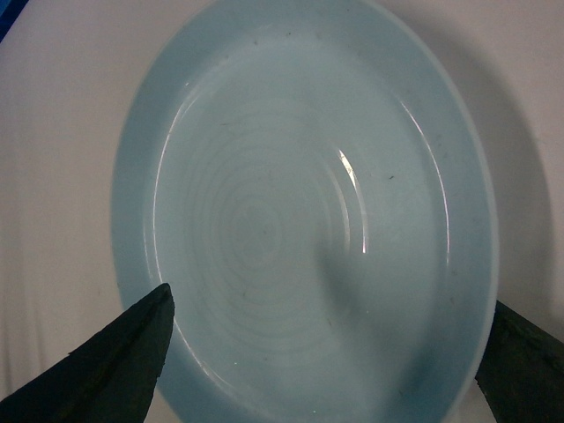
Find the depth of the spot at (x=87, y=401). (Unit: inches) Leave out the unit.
2.5
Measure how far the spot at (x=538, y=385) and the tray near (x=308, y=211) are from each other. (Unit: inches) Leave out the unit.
3.2
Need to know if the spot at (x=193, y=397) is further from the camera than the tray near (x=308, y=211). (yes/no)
Yes
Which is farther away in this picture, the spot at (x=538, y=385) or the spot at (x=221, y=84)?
spot at (x=221, y=84)
